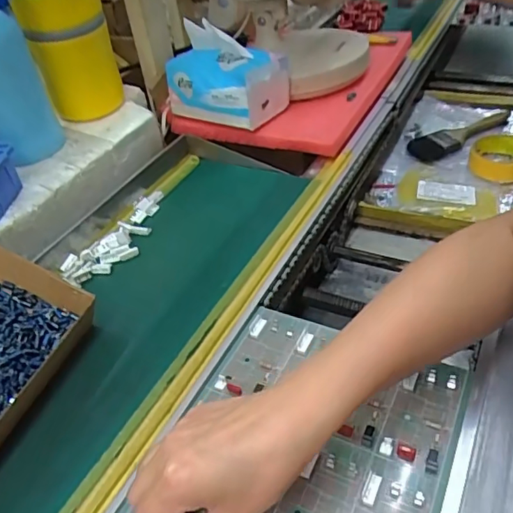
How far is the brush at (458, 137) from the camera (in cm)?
81.1
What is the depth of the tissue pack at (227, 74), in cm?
66.5
